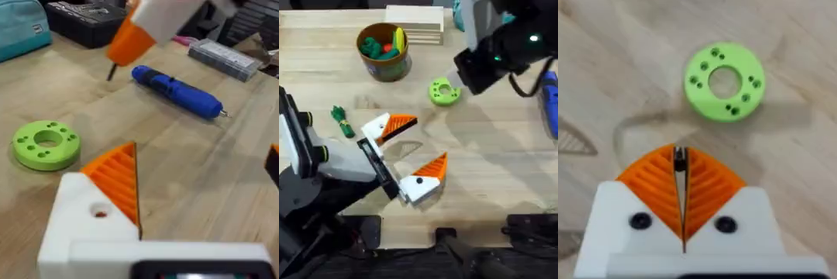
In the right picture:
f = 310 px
> Would the disc at (725,82) be more than 300 millimetres from the camera in this shot?
yep
> For this image, determine the depth of the point at (802,178). [millimeters] Reply in plain English.
I'd say 382 millimetres.
> From the camera, how far is the point at (761,110), in millimeters? Reply in plain English.
It's roughly 371 millimetres from the lens.
> Estimate how far from the lens the point at (688,55) is. [millimeters] Reply in plain English.
Somewhere near 361 millimetres.
> What is the distance between the camera and the point at (621,12), in millimeters? Reply in plain English.
The depth is 352 millimetres.
> How far is the point at (679,68) from me, looking through this camera, in millimeters? Reply in plain English.
Somewhere near 361 millimetres.
> Along the viewing direction, how far away is the point at (587,16), in millimeters? Reply in plain English.
350 millimetres.
> i need the depth for the point at (753,122)
[millimeters] Reply in plain English.
The point at (753,122) sits about 372 millimetres away.
